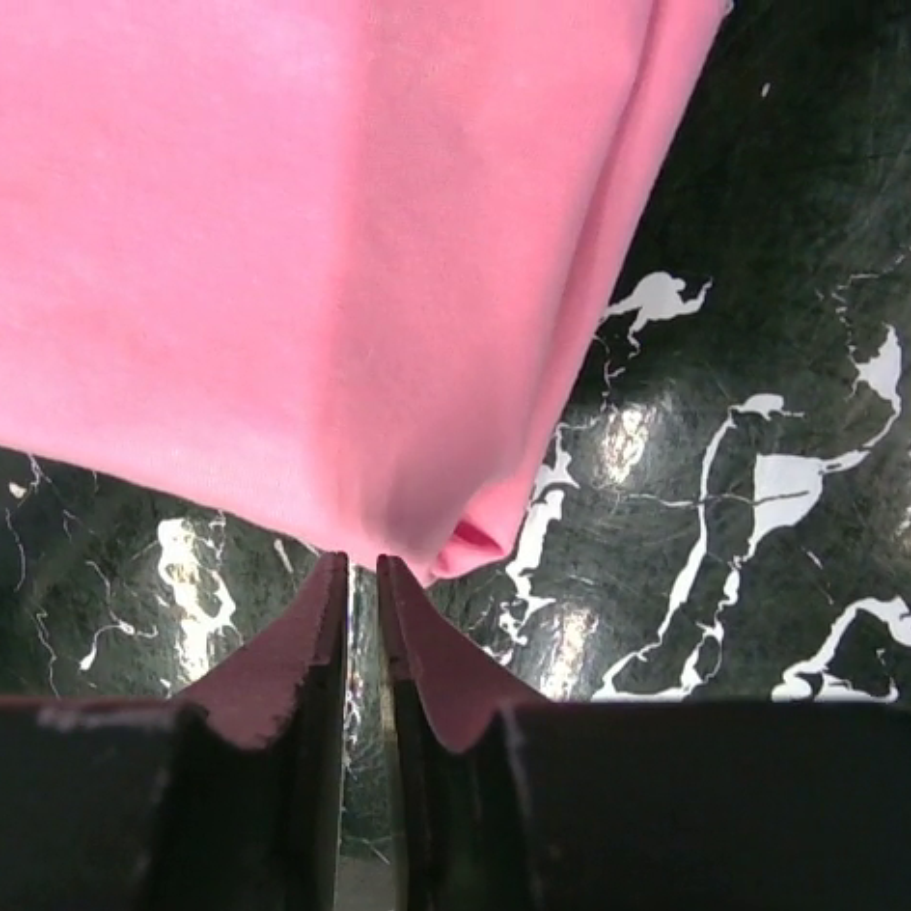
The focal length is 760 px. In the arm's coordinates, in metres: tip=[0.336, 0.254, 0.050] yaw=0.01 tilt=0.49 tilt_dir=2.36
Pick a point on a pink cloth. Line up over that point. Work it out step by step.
Pink cloth: at (273, 261)
Going straight down, the gripper lands at: (374, 546)
Gap right in the image ~ -0.021 m
Gap up in the image ~ 0.055 m
Image right, in the arm's axes = (cos(yaw), sin(yaw)) = (cos(0.01), sin(0.01)) = (1.000, 0.010)
Image up, in the arm's axes = (-sin(yaw), cos(yaw)) = (-0.010, 1.000)
Move = gap right * image right + gap up * image up = -0.021 * (1.000, 0.010) + 0.055 * (-0.010, 1.000) = (-0.022, 0.055) m
Target = tip + move = (0.336, 0.254) + (-0.022, 0.055) = (0.314, 0.309) m
Length of the move = sqrt((-0.022)**2 + 0.055**2) = 0.059 m
Lined up before the move (within 0.02 m)? 0.059 >= 0.02, so no
